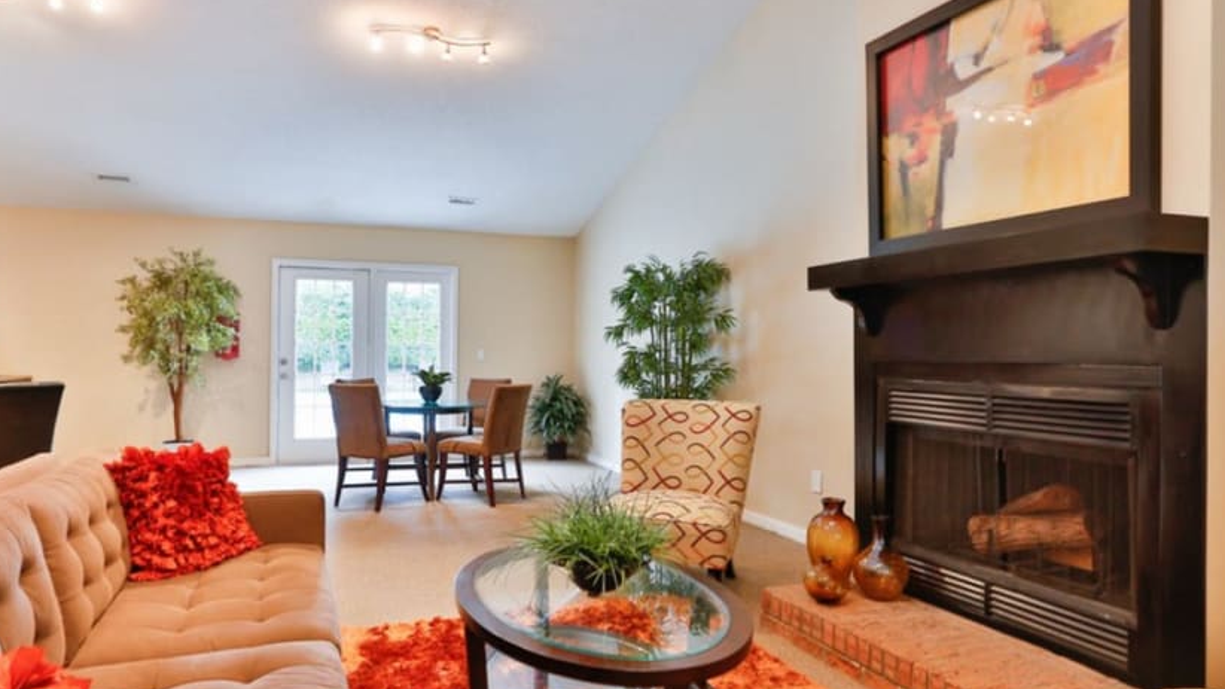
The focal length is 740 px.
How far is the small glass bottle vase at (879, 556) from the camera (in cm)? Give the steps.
Endpoints: (887, 517), (861, 594)
Actual span ≈ 30.3 cm
Span in the image = √((887 - 861)² + (594 - 517)²) = 81 px
Distance = focal length · actual span / span in the image = 740 · 30.3 / 81 = 276.8 cm
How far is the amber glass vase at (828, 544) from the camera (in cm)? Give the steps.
Endpoints: (835, 497), (829, 605)
Actual span ≈ 40.1 cm
Span in the image = √((835 - 829)² + (605 - 497)²) = 108 px
Distance = focal length · actual span / span in the image = 740 · 40.1 / 108 = 274.8 cm
